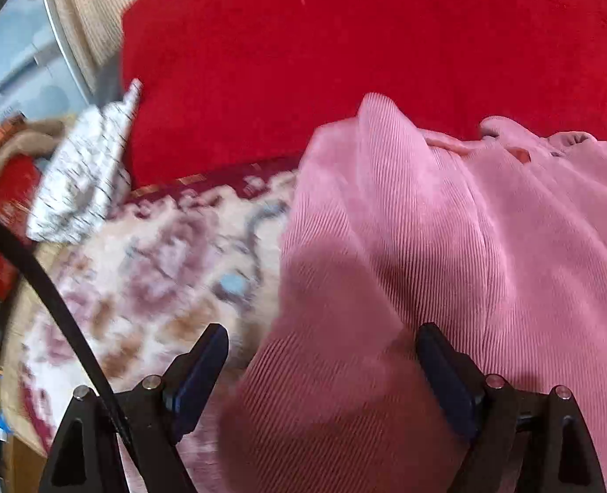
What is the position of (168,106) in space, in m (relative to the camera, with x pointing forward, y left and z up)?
(0.381, 0.238, 0.245)

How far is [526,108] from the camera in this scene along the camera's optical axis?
0.209m

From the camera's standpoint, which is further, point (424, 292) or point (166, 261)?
point (166, 261)

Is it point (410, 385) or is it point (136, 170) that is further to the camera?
point (136, 170)

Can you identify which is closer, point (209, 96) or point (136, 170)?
point (209, 96)

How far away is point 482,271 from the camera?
93mm

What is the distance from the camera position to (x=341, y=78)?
0.932 feet

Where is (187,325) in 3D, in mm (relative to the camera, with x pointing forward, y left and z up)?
(174, 83, -56)

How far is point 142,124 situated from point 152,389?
0.512 m

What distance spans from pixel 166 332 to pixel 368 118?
20.7cm

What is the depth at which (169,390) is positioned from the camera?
6.6 cm

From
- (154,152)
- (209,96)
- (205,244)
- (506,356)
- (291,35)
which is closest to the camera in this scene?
(506,356)

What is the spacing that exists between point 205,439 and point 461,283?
0.493 feet

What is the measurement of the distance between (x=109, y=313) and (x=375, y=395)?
0.260 meters

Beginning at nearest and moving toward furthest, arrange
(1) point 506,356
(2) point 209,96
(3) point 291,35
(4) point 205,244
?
(1) point 506,356 → (4) point 205,244 → (3) point 291,35 → (2) point 209,96

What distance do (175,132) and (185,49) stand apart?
0.533 feet

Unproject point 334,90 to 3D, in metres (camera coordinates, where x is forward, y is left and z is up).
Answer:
(0.292, -0.036, 0.193)

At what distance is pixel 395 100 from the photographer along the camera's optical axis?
0.890 ft

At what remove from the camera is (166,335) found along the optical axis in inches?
6.91

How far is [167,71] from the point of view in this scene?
0.373m

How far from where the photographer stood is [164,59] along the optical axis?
0.368 meters

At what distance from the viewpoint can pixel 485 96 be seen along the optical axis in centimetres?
22.8

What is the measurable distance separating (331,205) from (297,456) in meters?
0.115
